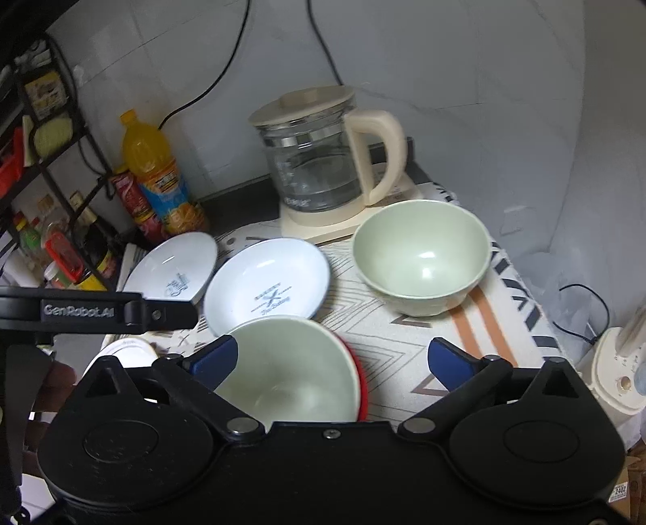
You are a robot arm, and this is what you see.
Query: What is the depth value of point (322, 143)?
A) 8.7 inches
B) 38.2 inches
C) 23.3 inches
D) 14.2 inches
Result: D
Query: Next, the distance between point (555, 390) and point (211, 398).
A) 3.9 inches
B) 8.2 inches
Result: A
Query: Estimate how far from the lens point (392, 171) is.
A) 32.1 inches
B) 7.0 inches
C) 15.0 inches
D) 68.6 inches
Result: C
Query: How far is point (110, 70) from me, looking through this camera?
A) 13.6 inches
B) 7.3 inches
Result: A
